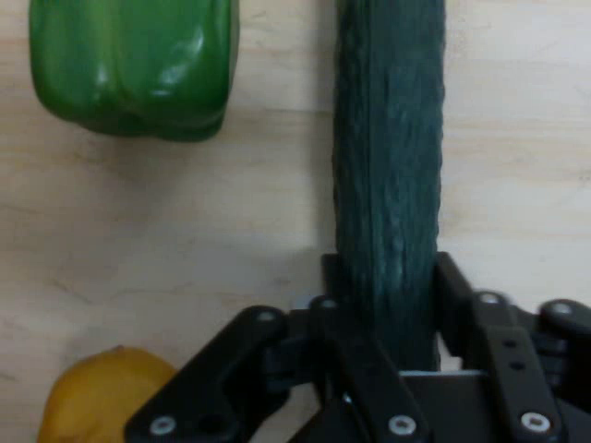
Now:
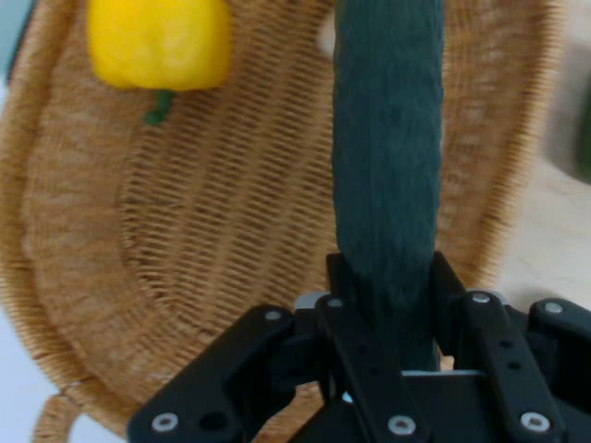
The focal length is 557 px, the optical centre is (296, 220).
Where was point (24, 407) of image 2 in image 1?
out of view
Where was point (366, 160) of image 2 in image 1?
moved
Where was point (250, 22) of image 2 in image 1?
out of view
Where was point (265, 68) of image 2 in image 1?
out of view
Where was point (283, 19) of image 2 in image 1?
out of view
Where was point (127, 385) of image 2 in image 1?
out of view
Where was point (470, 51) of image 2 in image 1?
out of view
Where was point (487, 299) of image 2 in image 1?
on the gripper
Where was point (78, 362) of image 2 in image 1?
out of view
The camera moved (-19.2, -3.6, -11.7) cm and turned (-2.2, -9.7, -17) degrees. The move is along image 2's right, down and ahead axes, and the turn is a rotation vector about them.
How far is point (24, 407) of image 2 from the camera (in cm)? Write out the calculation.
In image 1: out of view, so can't triangulate
Estimated depth: about 34.4 cm
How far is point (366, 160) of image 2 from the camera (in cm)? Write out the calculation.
In image 1: it moved, so can't triangulate
Estimated depth: about 16.9 cm
